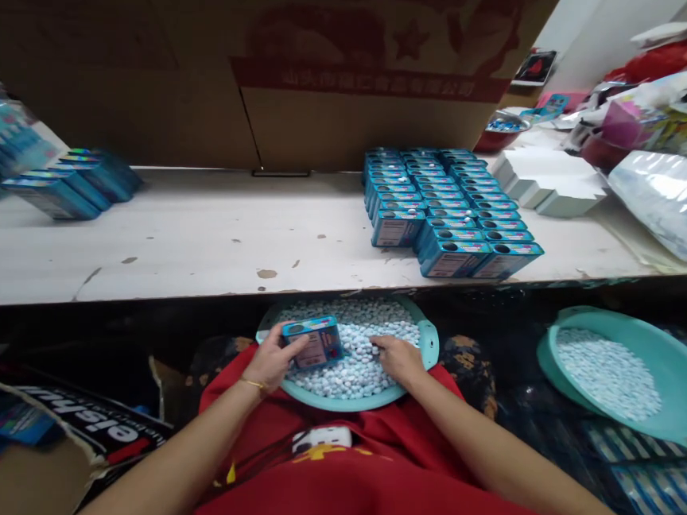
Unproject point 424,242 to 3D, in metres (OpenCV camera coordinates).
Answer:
(0.144, -0.034, 0.432)

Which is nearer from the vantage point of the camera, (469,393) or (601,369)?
(469,393)

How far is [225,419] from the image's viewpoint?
267 millimetres

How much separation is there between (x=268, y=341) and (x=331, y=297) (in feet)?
0.584

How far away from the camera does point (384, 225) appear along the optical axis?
429 millimetres

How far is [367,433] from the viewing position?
308 millimetres

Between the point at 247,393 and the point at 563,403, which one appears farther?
the point at 563,403

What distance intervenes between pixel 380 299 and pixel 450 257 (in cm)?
20.7

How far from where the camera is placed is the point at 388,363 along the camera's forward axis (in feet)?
1.228

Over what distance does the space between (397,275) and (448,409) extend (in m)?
0.253

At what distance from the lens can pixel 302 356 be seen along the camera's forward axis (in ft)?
1.229

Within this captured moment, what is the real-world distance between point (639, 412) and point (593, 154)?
0.914 metres

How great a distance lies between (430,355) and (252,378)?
0.977 feet

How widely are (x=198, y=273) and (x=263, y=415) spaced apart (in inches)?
12.29

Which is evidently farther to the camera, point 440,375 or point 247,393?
point 440,375

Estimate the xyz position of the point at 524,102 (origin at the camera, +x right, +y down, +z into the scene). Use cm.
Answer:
(91.1, -102.7, 123.9)

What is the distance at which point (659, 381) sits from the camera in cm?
51.4

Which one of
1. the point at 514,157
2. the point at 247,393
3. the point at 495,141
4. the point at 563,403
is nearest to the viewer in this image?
the point at 247,393

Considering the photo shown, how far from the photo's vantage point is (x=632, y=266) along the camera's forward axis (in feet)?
1.523

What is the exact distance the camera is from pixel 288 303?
0.509 meters

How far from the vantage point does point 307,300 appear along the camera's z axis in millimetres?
507

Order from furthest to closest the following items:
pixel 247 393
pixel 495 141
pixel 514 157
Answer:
1. pixel 495 141
2. pixel 514 157
3. pixel 247 393

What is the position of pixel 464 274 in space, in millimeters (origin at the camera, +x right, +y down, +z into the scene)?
(213, 39, 421)
